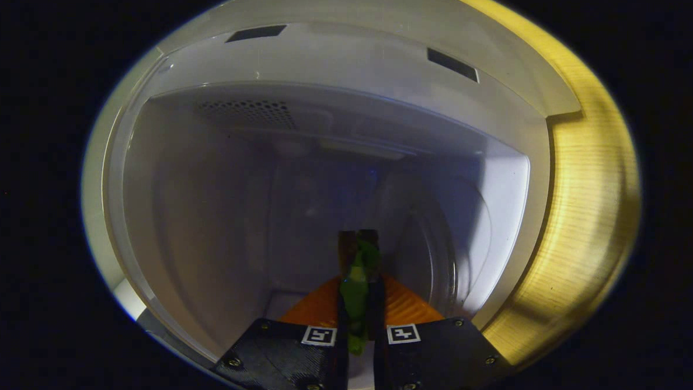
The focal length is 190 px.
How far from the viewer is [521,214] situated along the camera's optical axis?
0.084 metres

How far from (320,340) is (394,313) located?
45 millimetres

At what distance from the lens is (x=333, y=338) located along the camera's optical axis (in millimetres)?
59

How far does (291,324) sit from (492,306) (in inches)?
5.95

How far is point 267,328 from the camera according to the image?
6.0 cm

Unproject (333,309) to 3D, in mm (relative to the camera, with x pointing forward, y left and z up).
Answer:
(89, 9, -73)

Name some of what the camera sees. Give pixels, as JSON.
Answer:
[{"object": "open microwave", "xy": [332, 177]}, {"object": "green food", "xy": [356, 287]}]

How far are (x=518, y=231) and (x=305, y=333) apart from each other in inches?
5.48

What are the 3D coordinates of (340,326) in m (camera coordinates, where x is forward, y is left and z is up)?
(0.070, 0.004, -0.071)

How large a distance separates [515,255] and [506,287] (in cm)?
3.6

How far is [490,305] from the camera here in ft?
0.303

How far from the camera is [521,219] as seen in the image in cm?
8.3

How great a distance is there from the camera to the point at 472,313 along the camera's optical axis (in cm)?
9.6

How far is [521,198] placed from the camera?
0.085 m

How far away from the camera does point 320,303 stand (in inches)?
3.73
